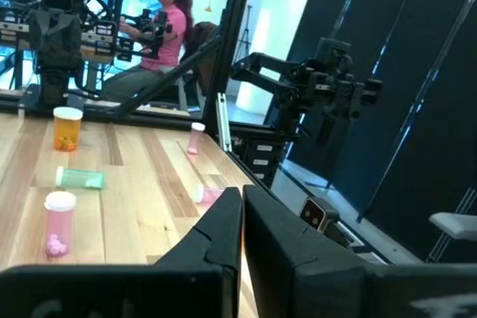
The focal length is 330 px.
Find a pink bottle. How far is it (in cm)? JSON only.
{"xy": [59, 200], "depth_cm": 31.4}
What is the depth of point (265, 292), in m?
0.077
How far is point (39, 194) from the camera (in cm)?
42.1
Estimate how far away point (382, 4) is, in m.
2.565
